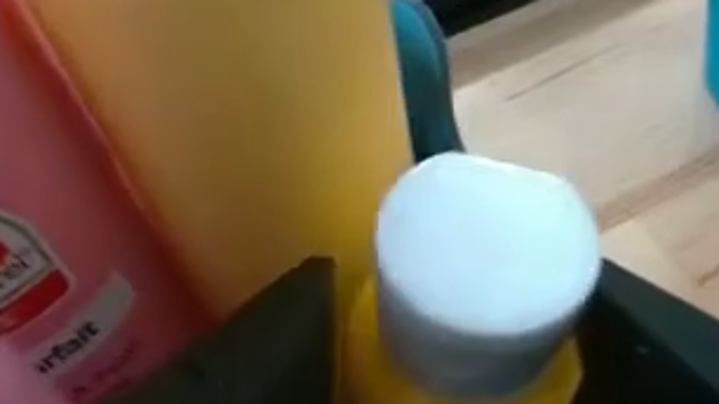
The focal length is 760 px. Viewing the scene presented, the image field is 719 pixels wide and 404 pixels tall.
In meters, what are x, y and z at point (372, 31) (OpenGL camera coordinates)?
(0.002, 0.023, -0.103)

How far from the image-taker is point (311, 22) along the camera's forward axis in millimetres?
92

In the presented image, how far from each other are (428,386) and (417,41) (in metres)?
0.09

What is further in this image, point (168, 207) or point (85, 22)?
point (168, 207)

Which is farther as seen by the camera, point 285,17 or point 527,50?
point 527,50

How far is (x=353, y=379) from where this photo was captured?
9.8 cm

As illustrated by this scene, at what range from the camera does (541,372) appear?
0.290ft

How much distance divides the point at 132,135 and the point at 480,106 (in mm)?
161

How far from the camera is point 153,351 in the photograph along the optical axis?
134 mm

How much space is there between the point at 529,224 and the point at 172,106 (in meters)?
0.05

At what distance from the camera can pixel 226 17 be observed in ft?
0.28

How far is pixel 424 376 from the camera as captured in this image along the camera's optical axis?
0.09 meters

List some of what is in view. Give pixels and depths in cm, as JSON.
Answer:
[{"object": "tall yellow squeeze bottle", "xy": [224, 22], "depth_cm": 8.6}, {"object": "small yellow white-capped paint bottle", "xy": [466, 358], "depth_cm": 8.2}]

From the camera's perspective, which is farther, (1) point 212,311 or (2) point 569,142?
(2) point 569,142

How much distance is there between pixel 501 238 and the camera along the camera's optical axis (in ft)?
0.28

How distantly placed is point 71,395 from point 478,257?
7.4cm

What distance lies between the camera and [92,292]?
11.7cm

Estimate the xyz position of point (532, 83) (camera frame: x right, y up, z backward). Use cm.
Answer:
(5.7, 3.9, -24.7)
